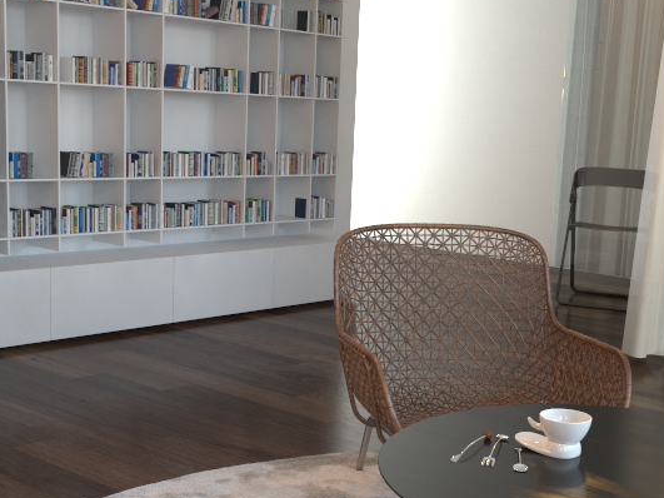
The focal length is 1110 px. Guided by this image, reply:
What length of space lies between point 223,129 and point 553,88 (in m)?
2.98

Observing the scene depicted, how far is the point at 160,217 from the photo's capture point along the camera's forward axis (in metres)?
5.21

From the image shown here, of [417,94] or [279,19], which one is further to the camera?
[417,94]

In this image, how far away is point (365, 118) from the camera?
29.1ft

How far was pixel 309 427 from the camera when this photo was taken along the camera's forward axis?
11.9 feet

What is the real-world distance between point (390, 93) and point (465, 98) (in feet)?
2.37

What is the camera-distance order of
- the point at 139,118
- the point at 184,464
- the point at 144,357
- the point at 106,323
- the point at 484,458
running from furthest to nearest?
the point at 139,118 > the point at 106,323 > the point at 144,357 > the point at 184,464 > the point at 484,458

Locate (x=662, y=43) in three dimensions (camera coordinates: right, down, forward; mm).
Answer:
(1095, -682, 3650)

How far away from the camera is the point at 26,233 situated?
472 centimetres

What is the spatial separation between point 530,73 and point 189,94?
313 cm

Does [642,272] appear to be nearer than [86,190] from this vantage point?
Yes

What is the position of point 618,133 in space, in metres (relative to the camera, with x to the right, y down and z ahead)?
(0.99, -0.40, 3.78)

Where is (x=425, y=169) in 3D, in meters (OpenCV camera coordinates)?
(0.72, -0.61, 8.51)

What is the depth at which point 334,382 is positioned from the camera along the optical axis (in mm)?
4254

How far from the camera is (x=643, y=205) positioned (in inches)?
147

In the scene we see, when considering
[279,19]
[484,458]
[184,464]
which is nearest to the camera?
[484,458]

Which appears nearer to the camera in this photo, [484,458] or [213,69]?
[484,458]

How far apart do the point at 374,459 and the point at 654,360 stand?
110 cm

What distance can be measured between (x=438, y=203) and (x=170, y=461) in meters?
5.44

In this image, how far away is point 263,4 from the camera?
5.54m

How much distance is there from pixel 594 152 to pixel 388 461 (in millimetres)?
2286

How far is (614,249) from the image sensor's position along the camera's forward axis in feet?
12.5

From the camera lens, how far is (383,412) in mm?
2748
